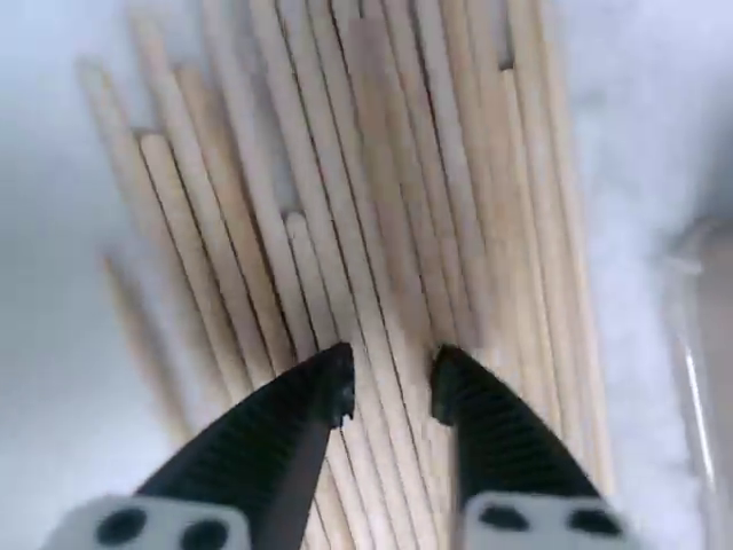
**depth from camera for point column 154, row 111
Round it.**
5 inches.

**Tell me how far into the scene point column 355, row 22 sits, measured from the camera. Round it.**
5 inches.

**Q: distance between point column 309, row 220 and point column 635, row 146? Round it.**
4 inches.

**How far off is point column 572, row 409 from whoever took this picture? Round it.**
6 inches.

**Kindly provide the distance between point column 120, row 409 and point column 355, row 22. Round it.**
4 inches.

